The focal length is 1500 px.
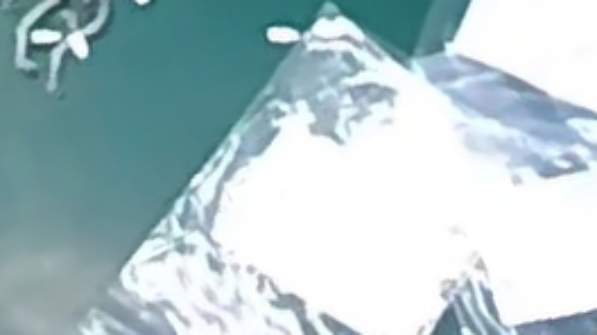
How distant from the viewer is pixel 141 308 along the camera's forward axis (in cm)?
51.5

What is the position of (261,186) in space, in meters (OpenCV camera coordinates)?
(-0.013, 0.007, 0.534)

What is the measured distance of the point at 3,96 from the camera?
1.787 ft

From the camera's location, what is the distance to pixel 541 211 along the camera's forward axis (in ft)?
1.752

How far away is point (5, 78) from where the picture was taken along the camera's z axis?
54.7 centimetres

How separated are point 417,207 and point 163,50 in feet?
0.359

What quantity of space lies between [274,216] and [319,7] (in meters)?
0.082

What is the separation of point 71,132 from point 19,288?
6.0cm

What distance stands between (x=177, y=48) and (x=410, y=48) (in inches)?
3.40

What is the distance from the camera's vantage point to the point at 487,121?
54.2 cm

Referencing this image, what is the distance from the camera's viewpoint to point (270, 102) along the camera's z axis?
543 millimetres

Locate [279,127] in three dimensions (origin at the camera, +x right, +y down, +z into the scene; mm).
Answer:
(-7, -14, 541)

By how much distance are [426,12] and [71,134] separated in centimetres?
13.9

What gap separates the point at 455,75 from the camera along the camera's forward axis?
21.67 inches

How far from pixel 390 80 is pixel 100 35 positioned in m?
0.107

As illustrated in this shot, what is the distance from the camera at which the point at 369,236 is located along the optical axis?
0.531 m

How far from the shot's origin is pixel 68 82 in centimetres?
54.7

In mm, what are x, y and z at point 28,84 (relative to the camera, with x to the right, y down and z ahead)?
(-98, -30, 546)
